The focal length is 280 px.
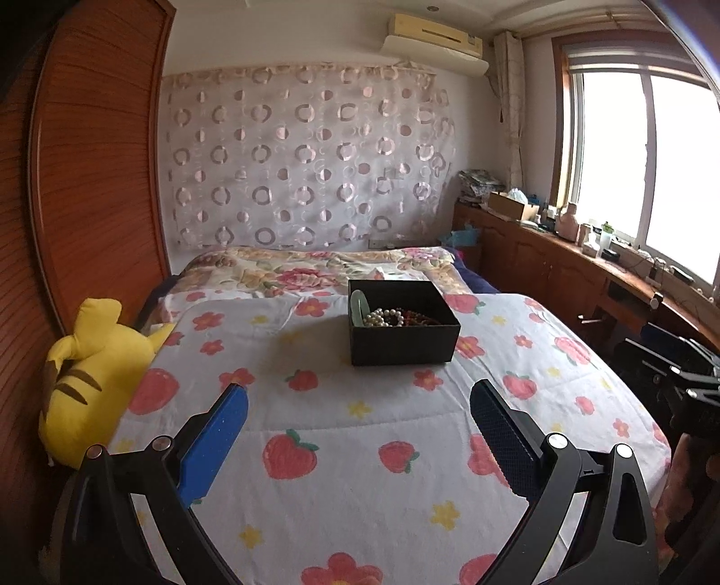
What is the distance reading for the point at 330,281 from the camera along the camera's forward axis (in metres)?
1.18

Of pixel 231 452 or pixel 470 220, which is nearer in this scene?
pixel 231 452

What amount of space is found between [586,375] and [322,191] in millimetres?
2021

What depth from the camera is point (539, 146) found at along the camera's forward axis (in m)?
1.55

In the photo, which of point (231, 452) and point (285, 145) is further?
point (285, 145)

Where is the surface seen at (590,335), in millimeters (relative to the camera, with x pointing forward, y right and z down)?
(909, 1024, 129)

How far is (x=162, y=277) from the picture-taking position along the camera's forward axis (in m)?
1.05

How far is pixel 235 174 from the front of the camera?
173.8 centimetres

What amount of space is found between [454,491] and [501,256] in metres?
1.86

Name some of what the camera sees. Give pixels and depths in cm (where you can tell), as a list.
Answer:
- green bangle (358, 306)
- flowered bedspread (360, 450): 22.5 cm
- yellow plush toy (90, 378)
- pearl string (383, 317)
- wooden cabinet (585, 270): 106.3 cm
- black open box (403, 340): 31.1 cm

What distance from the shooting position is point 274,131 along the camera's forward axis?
1650 millimetres

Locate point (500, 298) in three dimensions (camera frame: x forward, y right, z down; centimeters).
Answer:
(51.2, 28.6, -1.6)

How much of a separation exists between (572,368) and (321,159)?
2.02 m

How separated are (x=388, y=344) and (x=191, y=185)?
212.4 centimetres

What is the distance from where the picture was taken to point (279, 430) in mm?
238

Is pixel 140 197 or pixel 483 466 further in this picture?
pixel 140 197

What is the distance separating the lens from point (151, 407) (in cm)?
23.0

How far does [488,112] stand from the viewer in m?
1.82
